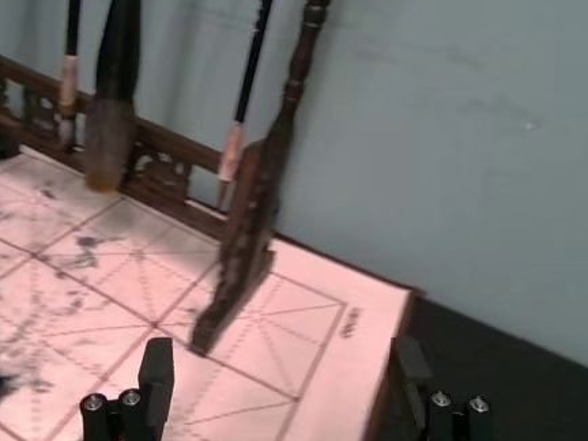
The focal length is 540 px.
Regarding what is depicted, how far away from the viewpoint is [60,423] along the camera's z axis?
268 mm

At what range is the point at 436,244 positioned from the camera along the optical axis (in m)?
0.42

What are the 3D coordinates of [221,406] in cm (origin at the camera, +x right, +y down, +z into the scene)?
(-4.1, 10.3, 30.2)

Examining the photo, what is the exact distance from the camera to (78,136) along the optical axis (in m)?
0.38

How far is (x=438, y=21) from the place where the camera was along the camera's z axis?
0.35 m

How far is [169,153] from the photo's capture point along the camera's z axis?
0.33 meters

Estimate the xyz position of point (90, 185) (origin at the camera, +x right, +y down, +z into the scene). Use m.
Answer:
(-0.131, -0.022, 0.336)

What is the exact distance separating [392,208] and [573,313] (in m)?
0.15

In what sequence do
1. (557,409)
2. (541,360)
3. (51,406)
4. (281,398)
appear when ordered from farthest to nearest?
(541,360)
(557,409)
(281,398)
(51,406)

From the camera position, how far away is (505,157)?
38.0 cm

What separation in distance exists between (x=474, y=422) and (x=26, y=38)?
47.8cm

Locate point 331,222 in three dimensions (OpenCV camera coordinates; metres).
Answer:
(0.030, 0.001, 0.442)

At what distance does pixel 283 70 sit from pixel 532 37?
0.17 meters

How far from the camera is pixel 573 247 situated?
393 mm

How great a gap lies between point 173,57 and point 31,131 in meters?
0.12

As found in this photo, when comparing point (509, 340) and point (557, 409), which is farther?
point (509, 340)

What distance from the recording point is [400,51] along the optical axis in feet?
1.21

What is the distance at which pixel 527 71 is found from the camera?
1.156 ft

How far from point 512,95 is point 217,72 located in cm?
21.6

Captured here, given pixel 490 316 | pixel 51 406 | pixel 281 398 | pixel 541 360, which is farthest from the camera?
pixel 490 316

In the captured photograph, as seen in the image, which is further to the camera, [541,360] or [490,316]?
[490,316]

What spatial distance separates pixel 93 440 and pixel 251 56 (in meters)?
0.20

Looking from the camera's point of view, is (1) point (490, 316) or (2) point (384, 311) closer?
(2) point (384, 311)
